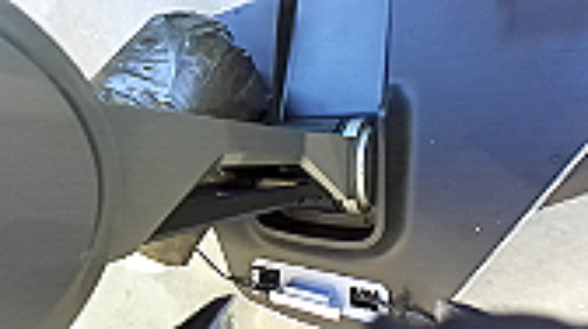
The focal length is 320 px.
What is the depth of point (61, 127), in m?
0.117
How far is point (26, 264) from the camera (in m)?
0.112
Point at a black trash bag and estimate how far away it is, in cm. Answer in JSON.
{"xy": [180, 71], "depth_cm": 35.5}
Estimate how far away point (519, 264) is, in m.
0.588
